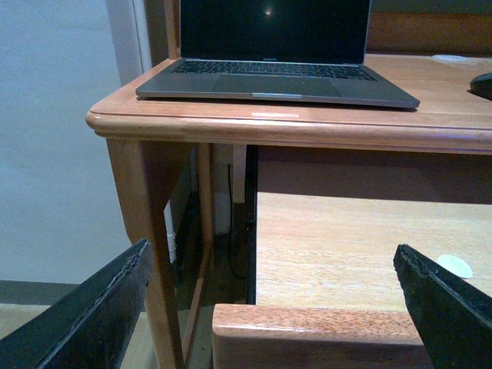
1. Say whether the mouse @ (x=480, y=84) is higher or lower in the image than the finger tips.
higher
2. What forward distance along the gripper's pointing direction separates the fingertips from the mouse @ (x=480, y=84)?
33.1 cm
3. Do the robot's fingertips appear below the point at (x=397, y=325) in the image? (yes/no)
no
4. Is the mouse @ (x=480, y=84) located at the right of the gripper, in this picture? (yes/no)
yes
